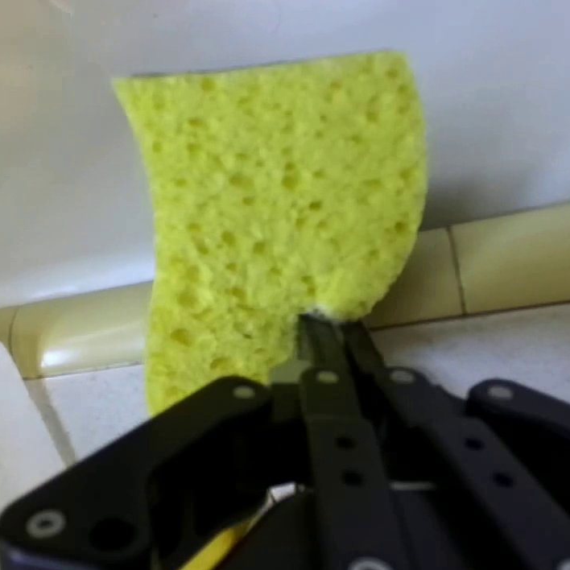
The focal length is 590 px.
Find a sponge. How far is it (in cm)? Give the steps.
Position in the image: (273, 193)
Endpoints: (265, 66), (294, 348)
Apparent size = √((294 − 265)² + (348 − 66)²) = 283 px
Physical size ≈ 7.3 cm
Distance = focal length × physical size ÷ apparent size = 590 × 7.3 ÷ 283 = 15.2 cm
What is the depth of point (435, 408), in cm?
11.5
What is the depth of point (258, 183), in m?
0.146
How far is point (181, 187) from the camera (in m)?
0.147
